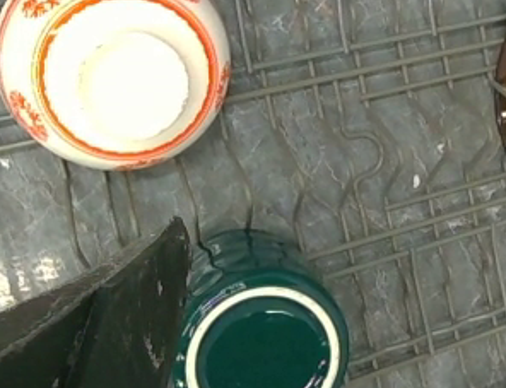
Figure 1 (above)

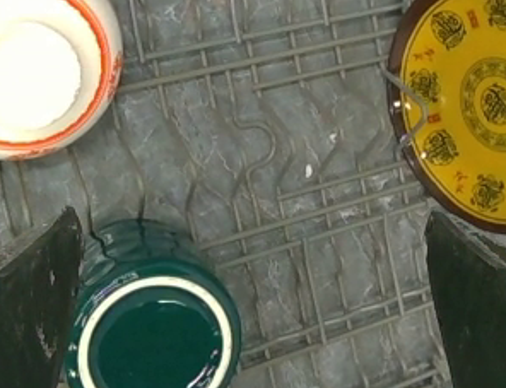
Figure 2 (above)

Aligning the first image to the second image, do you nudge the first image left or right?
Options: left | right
left
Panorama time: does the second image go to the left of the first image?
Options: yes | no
no
